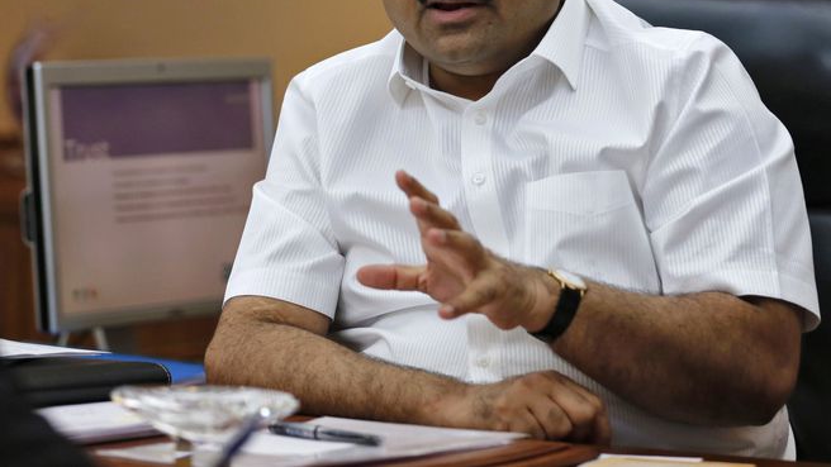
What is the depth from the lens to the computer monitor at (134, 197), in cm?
451.5
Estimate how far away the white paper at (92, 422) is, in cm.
357.6
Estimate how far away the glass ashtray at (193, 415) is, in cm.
338.9
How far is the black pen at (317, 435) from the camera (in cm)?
351.9
